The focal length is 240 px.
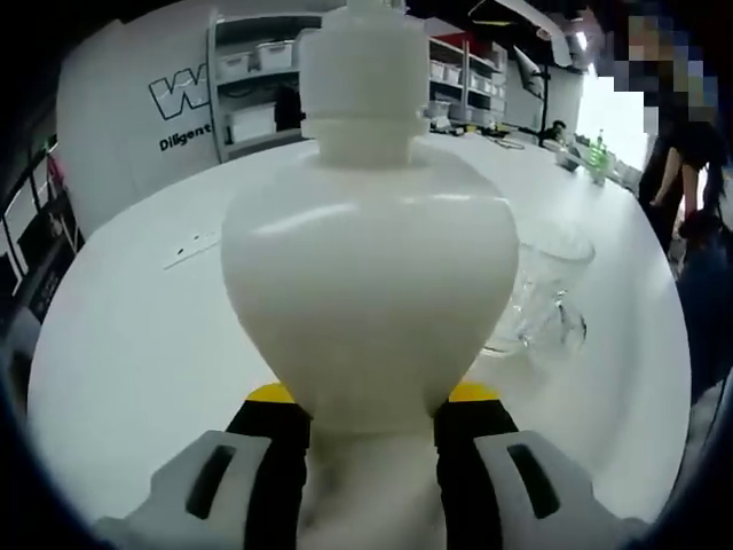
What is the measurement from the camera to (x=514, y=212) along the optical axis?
30.7 centimetres

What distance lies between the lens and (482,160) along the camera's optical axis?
55.4cm

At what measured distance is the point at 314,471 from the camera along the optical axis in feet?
0.304

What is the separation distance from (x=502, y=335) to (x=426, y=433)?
0.088m

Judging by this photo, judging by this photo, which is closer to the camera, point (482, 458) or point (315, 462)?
point (482, 458)

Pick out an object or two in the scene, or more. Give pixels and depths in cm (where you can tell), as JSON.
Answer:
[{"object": "white bottle", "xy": [367, 287], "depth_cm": 5.1}, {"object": "white table", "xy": [138, 344]}]

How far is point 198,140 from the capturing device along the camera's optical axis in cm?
175.5

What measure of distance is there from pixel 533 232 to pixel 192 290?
1.325 feet

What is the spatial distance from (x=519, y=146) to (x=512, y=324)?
126.1 cm

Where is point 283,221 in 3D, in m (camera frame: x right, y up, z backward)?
(-0.019, 0.012, -0.049)

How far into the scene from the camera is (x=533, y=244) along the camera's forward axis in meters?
0.243

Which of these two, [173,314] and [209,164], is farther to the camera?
[209,164]

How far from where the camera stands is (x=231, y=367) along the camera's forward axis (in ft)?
0.446

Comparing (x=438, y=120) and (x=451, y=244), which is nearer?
(x=451, y=244)

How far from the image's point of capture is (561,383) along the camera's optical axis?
0.383ft

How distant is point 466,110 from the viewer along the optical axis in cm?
281.6

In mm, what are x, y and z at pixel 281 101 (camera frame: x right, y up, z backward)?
(-934, 1787, -1883)

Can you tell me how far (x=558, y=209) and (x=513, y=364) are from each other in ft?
1.205
